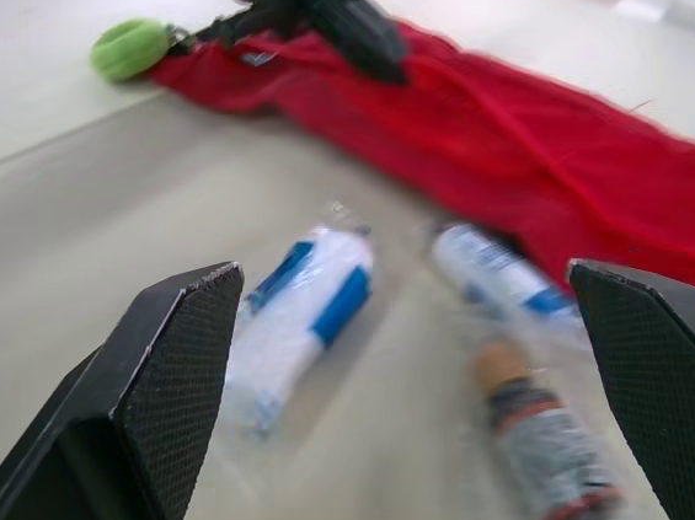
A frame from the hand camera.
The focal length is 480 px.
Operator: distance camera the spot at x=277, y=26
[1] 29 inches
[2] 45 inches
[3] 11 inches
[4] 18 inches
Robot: 3
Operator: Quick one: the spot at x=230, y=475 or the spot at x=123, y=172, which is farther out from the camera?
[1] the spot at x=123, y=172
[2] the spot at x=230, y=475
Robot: 1
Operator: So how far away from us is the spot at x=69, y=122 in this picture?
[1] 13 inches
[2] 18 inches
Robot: 1
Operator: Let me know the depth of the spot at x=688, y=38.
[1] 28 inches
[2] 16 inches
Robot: 2
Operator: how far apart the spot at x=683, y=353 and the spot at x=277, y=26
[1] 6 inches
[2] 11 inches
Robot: 2
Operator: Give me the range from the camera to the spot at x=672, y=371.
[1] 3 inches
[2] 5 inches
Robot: 1
